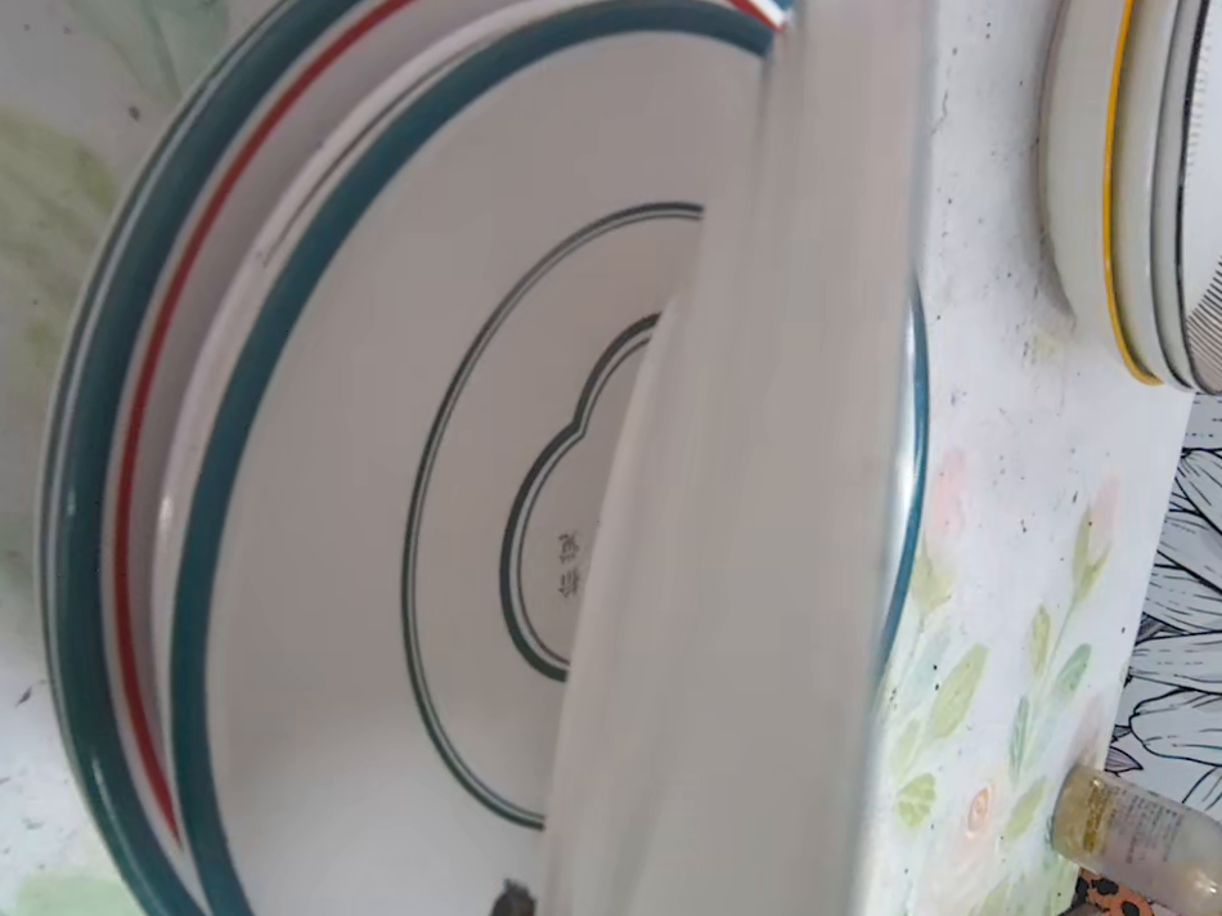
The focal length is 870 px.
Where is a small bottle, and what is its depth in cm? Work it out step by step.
Pixel: (1124, 833)
Opposite edges: (1147, 894), (1183, 806)
Span in the image = sqrt((1183 - 1147)**2 + (894 - 806)**2) = 95 px
Real span ~ 4.7 cm
Distance from the camera = focal length * real span / span in the image = 870 * 4.7 / 95 = 43.0 cm
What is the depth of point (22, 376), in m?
0.12
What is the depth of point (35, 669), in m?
0.13
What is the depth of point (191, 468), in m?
0.10
